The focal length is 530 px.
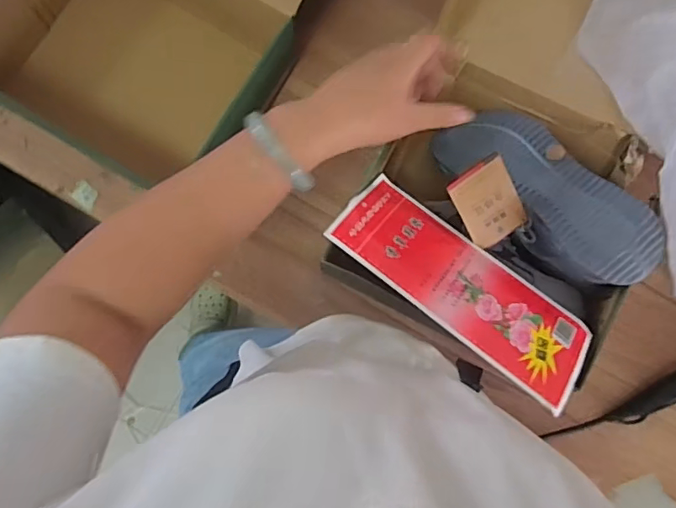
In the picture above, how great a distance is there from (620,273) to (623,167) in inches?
6.13

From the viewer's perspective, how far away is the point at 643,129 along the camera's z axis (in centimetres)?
55.3

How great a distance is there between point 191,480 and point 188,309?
1.161 m

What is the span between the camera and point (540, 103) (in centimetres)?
67.2

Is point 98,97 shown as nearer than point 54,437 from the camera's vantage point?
No

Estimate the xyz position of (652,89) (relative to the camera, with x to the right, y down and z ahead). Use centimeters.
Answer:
(30.2, -15.8, 50.7)

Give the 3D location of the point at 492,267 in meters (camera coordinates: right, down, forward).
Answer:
(0.174, 0.015, 0.594)

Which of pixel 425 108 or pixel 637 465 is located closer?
pixel 425 108

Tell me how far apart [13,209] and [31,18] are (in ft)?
2.186

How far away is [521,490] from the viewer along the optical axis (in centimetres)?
24.3

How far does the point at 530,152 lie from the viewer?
0.624 meters

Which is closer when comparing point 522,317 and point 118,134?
point 522,317

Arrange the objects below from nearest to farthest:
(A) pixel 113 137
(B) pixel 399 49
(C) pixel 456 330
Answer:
(B) pixel 399 49 → (C) pixel 456 330 → (A) pixel 113 137

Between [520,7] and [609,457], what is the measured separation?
58.3 centimetres

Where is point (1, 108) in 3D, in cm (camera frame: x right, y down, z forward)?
(-46.2, -19.9, 72.4)

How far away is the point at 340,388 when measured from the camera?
0.958 ft

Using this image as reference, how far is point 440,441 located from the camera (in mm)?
266

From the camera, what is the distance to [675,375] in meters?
0.672

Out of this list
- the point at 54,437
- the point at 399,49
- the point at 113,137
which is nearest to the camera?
the point at 54,437

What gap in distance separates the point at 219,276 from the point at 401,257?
25.5cm

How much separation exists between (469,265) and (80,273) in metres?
0.396

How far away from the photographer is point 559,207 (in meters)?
0.598

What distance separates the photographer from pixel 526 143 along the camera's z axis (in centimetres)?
62.9
